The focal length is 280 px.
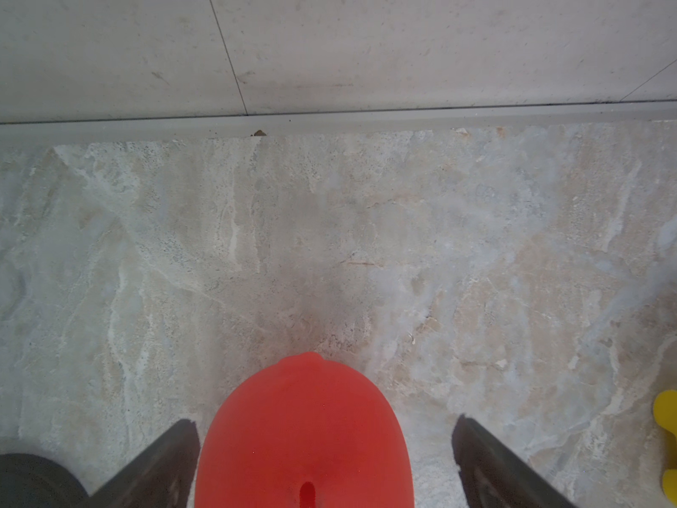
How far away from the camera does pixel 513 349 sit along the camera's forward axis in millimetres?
202

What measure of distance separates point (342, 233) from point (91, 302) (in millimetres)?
173

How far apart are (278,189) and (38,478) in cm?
22.1

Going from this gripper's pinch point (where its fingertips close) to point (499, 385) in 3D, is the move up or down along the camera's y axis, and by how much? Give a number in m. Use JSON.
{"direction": "down", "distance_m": 0.031}

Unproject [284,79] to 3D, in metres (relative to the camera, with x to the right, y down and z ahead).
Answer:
(-0.038, -0.112, 0.199)

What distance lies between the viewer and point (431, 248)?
20.8cm

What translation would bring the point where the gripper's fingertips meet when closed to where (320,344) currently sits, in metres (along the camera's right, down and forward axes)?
(-0.009, 0.004, 0.099)

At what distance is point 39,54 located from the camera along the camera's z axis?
0.539 ft

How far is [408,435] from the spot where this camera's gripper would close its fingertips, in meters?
0.124

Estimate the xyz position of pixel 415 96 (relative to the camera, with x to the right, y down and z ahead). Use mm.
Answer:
(57, -110, 220)

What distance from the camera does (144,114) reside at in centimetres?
20.4

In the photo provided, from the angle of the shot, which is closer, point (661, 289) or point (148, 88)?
point (148, 88)

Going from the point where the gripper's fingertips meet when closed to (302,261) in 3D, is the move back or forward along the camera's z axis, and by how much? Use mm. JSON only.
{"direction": "forward", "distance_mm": 106}

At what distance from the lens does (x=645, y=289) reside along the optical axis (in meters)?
0.217

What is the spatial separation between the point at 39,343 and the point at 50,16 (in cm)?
17.8

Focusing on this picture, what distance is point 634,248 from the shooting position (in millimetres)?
221

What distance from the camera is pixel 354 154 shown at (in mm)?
213

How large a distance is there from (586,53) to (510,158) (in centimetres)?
7.4

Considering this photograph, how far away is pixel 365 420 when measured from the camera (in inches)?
4.37

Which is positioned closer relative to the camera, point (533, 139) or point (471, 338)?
point (471, 338)

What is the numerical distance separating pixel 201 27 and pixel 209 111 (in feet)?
0.177

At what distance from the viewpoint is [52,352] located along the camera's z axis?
17.5cm

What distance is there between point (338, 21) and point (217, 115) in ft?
0.338

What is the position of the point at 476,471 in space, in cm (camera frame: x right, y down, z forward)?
(3.9, 5.7, 7.8)

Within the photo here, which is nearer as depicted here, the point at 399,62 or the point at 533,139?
the point at 399,62
